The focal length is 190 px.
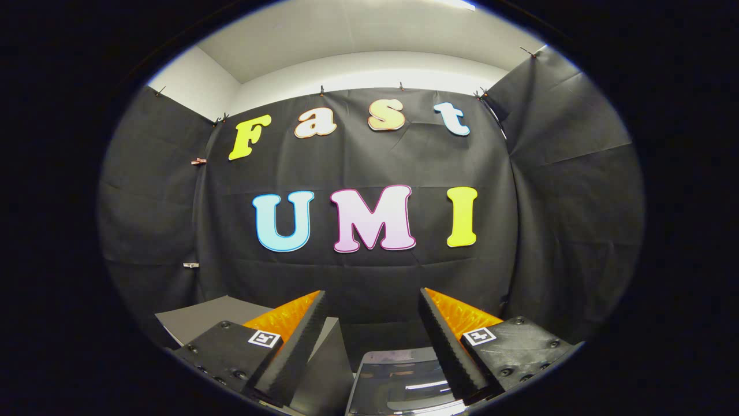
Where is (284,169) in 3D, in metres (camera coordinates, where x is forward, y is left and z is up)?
(0.780, 0.418, 0.244)

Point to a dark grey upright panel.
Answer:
(326, 364)

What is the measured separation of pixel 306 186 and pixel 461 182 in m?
0.659

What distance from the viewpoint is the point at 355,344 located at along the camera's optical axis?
2.033 feet

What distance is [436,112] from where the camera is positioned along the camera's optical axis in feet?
2.649

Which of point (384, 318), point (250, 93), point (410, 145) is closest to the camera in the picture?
point (384, 318)

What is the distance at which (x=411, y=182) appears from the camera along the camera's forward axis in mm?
744

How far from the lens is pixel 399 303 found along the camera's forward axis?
658mm

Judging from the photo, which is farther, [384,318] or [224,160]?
[224,160]

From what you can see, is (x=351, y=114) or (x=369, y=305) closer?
(x=369, y=305)

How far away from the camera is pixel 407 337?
622mm

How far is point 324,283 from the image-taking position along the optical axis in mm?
681

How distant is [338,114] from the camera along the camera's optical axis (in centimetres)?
81.5

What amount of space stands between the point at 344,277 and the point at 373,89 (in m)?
1.105

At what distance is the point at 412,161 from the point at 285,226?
2.037ft

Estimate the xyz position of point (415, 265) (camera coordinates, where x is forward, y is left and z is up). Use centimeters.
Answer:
(68.5, -15.6, -21.7)

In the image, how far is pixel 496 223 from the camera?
2.304ft

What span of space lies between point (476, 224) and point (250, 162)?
3.716ft

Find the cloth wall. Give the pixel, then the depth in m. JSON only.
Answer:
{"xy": [369, 277], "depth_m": 0.682}
